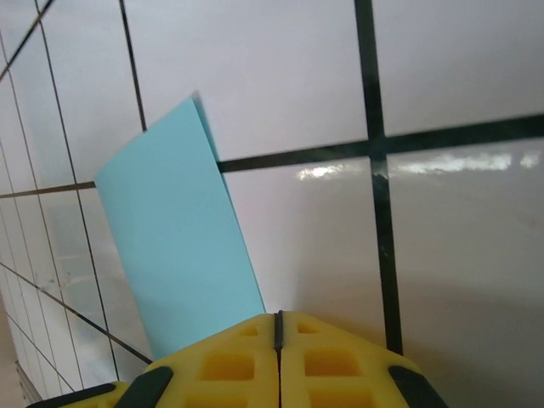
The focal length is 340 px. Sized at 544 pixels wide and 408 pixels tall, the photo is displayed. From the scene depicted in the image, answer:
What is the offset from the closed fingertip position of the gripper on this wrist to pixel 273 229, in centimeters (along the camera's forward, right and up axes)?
(0.6, -0.2, 2.8)

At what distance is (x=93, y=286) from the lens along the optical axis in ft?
0.739

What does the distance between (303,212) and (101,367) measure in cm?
24.3

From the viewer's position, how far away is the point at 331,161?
8.1 cm

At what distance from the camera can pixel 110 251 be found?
0.623 feet

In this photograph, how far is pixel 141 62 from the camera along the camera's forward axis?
0.130 m

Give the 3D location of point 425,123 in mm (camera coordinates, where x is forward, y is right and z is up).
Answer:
(65, 30, 16)

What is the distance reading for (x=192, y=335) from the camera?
145mm

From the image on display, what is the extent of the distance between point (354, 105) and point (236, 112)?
3.9cm

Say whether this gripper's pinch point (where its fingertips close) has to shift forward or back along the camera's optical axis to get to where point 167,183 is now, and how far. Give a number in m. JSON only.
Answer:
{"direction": "forward", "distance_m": 0.041}

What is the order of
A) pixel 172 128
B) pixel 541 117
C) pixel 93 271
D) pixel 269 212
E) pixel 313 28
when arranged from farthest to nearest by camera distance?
pixel 93 271
pixel 172 128
pixel 269 212
pixel 313 28
pixel 541 117

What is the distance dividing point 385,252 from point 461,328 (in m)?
0.021

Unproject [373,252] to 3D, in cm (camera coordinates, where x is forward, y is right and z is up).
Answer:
(7.8, 2.4, -1.0)

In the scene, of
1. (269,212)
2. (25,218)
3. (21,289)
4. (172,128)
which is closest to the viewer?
(269,212)

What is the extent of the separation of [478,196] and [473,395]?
0.042 metres

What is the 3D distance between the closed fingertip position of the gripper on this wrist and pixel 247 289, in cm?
2.3

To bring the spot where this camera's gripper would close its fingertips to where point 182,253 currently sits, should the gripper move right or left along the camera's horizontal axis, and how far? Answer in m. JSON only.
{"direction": "left", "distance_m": 0.039}

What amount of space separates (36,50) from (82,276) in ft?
0.497

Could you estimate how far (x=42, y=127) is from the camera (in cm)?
23.2

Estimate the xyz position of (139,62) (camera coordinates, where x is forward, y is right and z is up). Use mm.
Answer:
(131, -52, 57)

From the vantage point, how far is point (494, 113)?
57mm

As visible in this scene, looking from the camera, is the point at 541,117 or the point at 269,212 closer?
the point at 541,117

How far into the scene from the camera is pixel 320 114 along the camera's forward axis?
81mm

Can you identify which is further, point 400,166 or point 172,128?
point 172,128

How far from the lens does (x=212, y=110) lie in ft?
0.351

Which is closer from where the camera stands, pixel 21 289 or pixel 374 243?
pixel 374 243

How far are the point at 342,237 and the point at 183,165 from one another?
0.069 m
